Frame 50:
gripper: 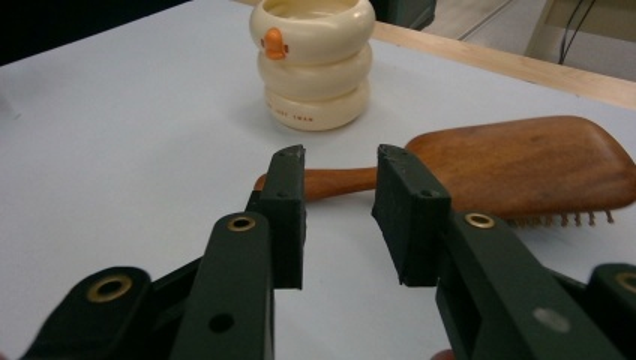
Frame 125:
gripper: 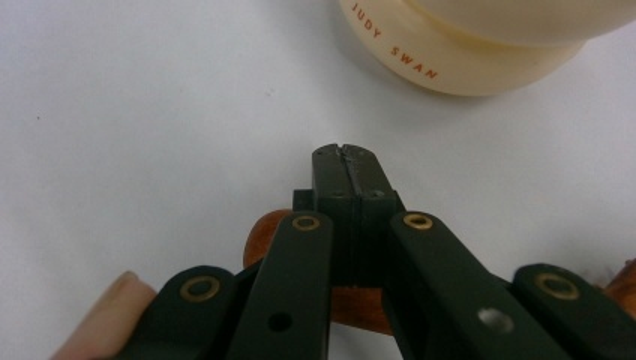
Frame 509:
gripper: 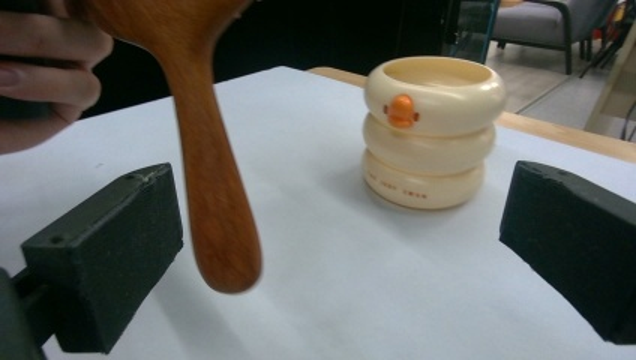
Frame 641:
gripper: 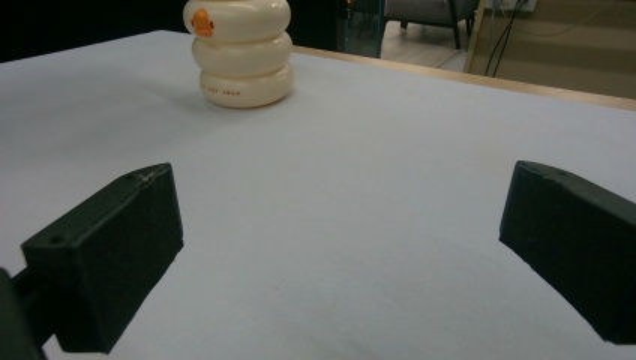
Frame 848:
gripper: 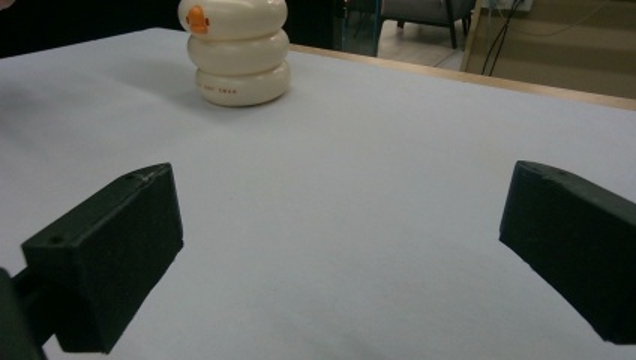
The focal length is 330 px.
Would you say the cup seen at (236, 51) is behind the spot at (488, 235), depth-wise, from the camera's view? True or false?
true
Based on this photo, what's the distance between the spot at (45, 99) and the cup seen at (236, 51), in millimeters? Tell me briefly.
That's roughly 240 mm.
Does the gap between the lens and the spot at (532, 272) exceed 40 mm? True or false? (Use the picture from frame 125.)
true
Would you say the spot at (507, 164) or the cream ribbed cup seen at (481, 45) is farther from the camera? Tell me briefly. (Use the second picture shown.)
The spot at (507, 164) lies farther out.
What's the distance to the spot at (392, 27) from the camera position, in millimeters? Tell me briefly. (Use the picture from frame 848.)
Roughly 3848 mm.
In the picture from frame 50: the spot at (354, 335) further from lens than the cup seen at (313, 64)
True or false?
false
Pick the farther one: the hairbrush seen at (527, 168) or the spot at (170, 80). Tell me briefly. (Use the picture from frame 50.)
My answer is the spot at (170, 80).
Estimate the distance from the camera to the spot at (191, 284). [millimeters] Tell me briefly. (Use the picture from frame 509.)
Maybe 212 mm.
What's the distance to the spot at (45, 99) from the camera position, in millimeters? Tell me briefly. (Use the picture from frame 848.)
Roughly 363 mm.
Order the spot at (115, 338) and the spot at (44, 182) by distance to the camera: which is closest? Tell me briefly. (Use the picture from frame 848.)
It's the spot at (115, 338).
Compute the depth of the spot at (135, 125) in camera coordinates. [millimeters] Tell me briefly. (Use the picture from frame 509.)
I'd say 425 mm.
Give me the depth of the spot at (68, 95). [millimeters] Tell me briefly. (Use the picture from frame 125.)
119 mm or so.
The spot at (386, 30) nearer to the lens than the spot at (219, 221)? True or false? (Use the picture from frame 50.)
false
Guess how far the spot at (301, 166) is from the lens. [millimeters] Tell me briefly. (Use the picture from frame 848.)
About 248 mm from the camera.
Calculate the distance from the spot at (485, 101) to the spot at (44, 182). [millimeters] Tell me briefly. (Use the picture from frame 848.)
Close to 402 mm.
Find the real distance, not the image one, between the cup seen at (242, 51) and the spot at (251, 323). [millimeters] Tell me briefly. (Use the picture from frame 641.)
It comes to 245 mm.
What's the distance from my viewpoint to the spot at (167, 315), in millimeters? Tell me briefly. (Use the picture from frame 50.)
Roughly 64 mm.
